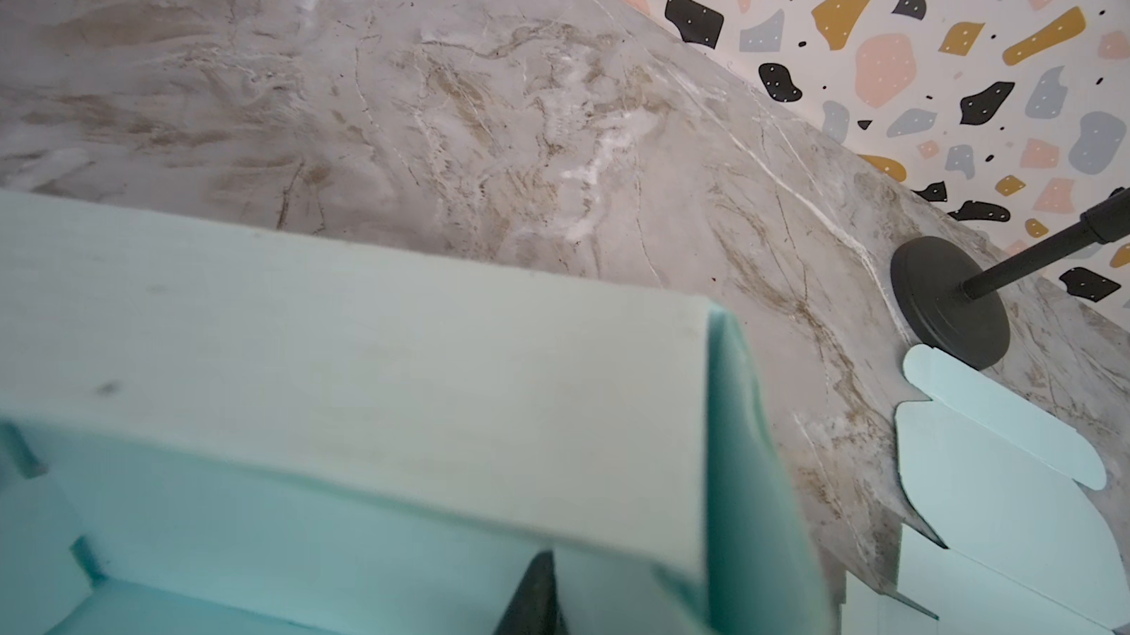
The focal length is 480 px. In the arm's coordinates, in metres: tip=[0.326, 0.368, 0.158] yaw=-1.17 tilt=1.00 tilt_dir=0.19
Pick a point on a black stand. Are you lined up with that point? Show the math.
Black stand: pixel (945, 290)
Spot straight below the gripper: (511, 581)
Gap right in the image ≈ 0.331 m
Gap up in the image ≈ 0.194 m
Image right, in the arm's axes = (cos(yaw), sin(yaw)) = (cos(-1.17), sin(-1.17)) = (0.390, -0.921)
Image up, in the arm's axes = (-sin(yaw), cos(yaw)) = (0.921, 0.390)
Move = gap right × image right + gap up × image up = 0.331 × (0.390, -0.921) + 0.194 × (0.921, 0.390) = (0.308, -0.229) m
Target = tip + move = (0.326, 0.368) + (0.308, -0.229) = (0.634, 0.139) m
Length of the move = √(0.308² + (-0.229)²) = 0.384 m
Lined up (within 0.02 m)? 0.384 ≥ 0.02, so no
